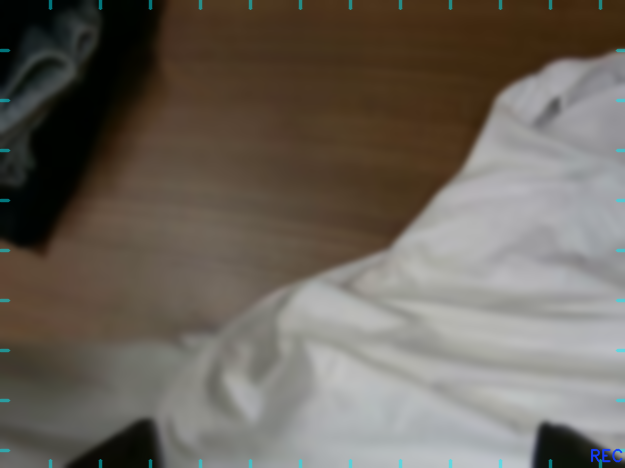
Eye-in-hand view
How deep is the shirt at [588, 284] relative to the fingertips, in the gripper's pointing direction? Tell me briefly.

Close to 190 mm.

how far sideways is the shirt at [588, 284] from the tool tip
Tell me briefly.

Just about 137 mm to the right.

